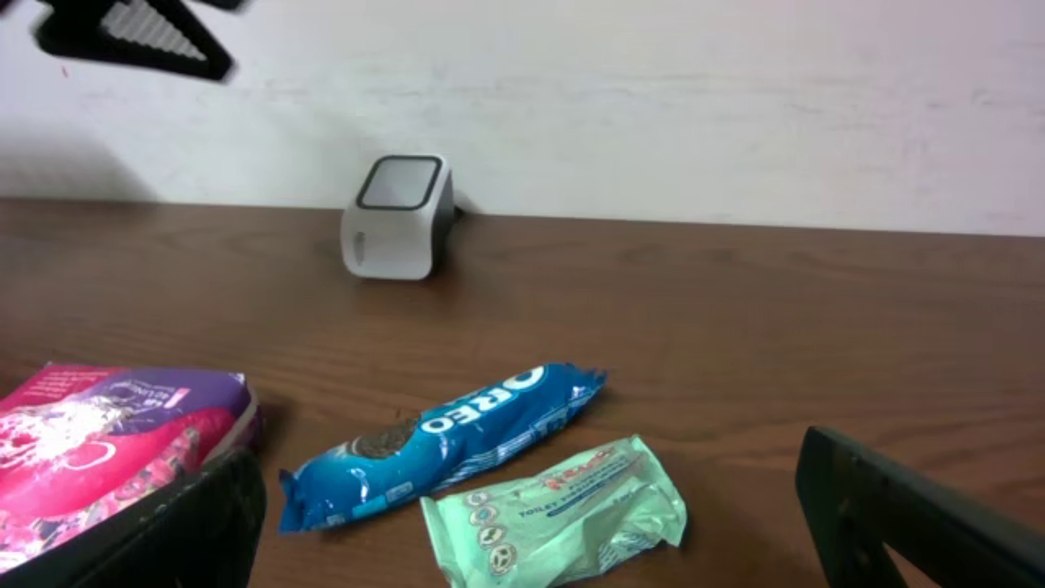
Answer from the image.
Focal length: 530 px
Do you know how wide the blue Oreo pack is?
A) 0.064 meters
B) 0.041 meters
B) 0.041 meters
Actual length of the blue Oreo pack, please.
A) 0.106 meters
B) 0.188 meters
B) 0.188 meters
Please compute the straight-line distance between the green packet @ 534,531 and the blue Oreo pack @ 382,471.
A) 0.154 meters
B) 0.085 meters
B) 0.085 meters
